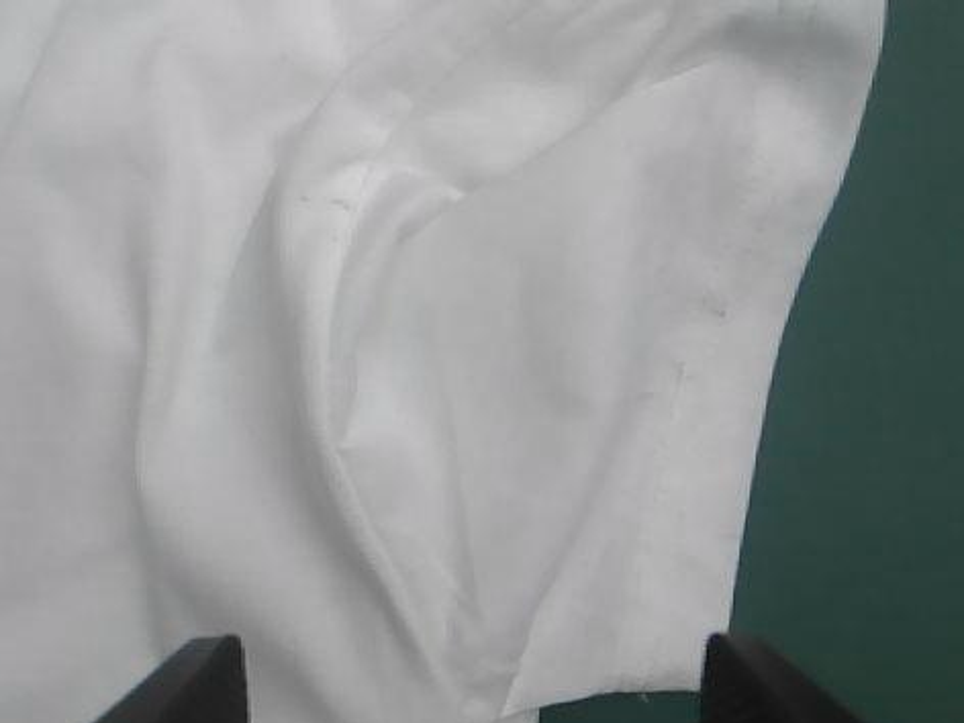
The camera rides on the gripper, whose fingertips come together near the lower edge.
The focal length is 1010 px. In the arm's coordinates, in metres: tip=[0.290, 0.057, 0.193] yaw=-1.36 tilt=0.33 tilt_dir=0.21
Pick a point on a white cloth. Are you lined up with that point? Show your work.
White cloth: pixel (338, 331)
Going straight down, the gripper lands at: (458, 567)
Error right in the picture ≈ -0.028 m
Error up in the picture ≈ 0.052 m
Picture right, in the arm's axes = (cos(yaw), sin(yaw)) = (cos(-1.36), sin(-1.36)) = (0.209, -0.978)
Picture up, in the arm's axes = (-sin(yaw), cos(yaw)) = (0.978, 0.209)
Move = error right × picture right + error up × picture up = -0.028 × (0.209, -0.978) + 0.052 × (0.978, 0.209) = (0.045, 0.038) m
Target = tip + move = (0.290, 0.057) + (0.045, 0.038) = (0.335, 0.095) m
Length of the move = √(0.045² + 0.038²) = 0.059 m
Lined up (within 0.02 m)? 0.059 ≥ 0.02, so no
